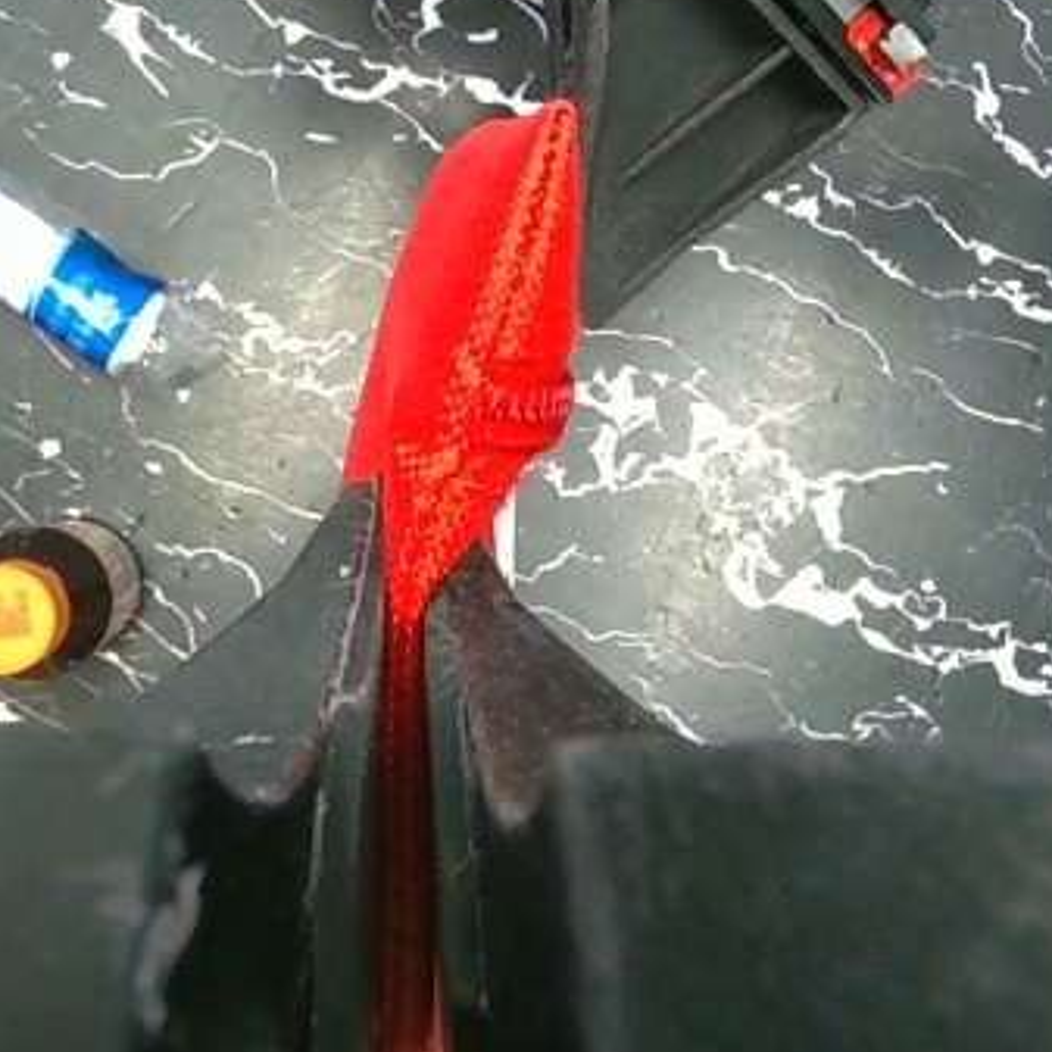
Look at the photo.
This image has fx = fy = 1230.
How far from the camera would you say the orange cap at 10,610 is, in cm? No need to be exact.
About 32 centimeters
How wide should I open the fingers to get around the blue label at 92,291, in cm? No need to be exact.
About 3 centimeters
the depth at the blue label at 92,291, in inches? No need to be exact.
About 16 inches
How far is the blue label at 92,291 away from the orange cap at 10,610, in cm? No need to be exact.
About 12 centimeters
